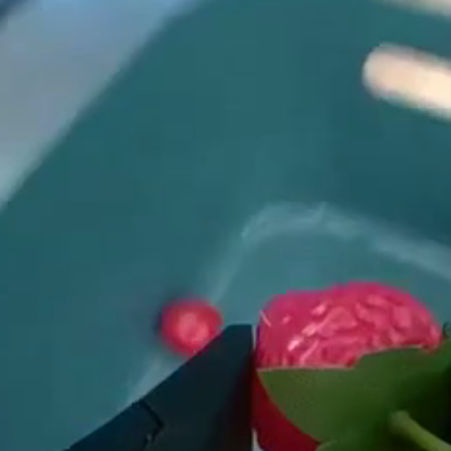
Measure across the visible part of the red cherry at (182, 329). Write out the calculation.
True span ≈ 2.4 cm
Edges: (167, 345), (208, 304)
Apparent span = √((208 − 167)² + (345 − 304)²) = 58 px
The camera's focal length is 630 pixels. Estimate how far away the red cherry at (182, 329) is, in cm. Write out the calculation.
Distance from the camera = focal length × true span ÷ apparent span = 630 × 2.4 ÷ 58 = 26.1 cm
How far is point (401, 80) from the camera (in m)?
0.36
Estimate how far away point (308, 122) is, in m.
0.27
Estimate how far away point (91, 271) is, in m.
0.22
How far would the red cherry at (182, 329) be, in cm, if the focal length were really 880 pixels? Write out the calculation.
Distance from the camera = focal length × true span ÷ apparent span = 880 × 2.4 ÷ 58 = 36.4 cm
